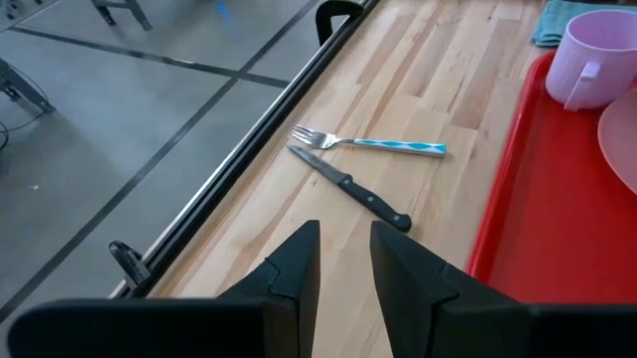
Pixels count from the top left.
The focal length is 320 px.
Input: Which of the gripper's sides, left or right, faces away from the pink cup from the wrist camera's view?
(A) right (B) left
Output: B
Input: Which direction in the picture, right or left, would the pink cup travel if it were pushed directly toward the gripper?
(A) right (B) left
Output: B
